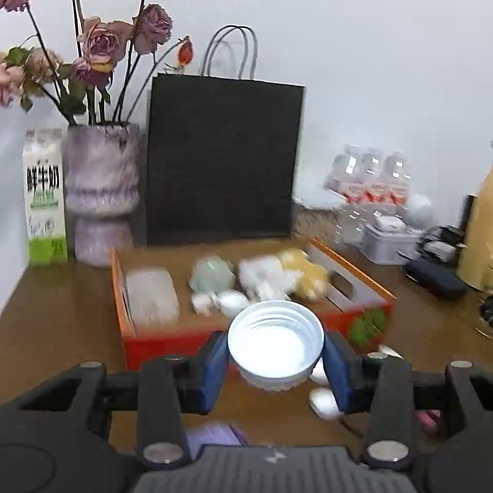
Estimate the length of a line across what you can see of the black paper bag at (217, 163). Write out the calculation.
Physical size ~ 24.8 cm
Edge pixels: (147, 157), (295, 171)
Apparent size = sqrt((295 - 147)**2 + (171 - 157)**2) = 149 px
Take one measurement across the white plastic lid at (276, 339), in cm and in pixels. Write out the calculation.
Physical size ~ 3.5 cm
Edge pixels: (276, 300), (276, 391)
Apparent size = 391 - 300 = 91 px
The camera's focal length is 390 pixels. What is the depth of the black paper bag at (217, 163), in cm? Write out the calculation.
Distance from the camera = focal length * physical size / apparent size = 390 * 24.8 / 149 = 64.9 cm
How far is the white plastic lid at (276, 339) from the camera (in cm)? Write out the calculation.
Distance from the camera = focal length * physical size / apparent size = 390 * 3.5 / 91 = 15.0 cm
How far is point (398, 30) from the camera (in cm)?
71.7
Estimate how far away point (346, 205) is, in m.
0.775
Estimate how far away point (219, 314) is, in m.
0.510
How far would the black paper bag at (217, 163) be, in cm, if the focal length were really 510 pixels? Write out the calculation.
Distance from the camera = focal length * physical size / apparent size = 510 * 24.8 / 149 = 84.9 cm
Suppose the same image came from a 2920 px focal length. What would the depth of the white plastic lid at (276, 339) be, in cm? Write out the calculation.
Distance from the camera = focal length * physical size / apparent size = 2920 * 3.5 / 91 = 112.3 cm
